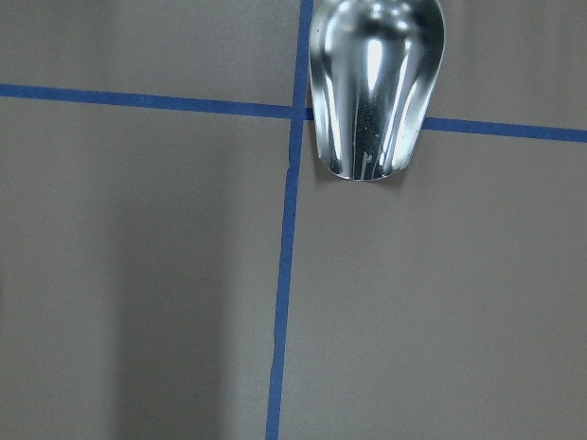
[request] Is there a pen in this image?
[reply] Nope.
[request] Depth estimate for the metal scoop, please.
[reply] Roughly 31.5 centimeters.
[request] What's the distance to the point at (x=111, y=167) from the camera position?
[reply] Roughly 34.7 centimeters.
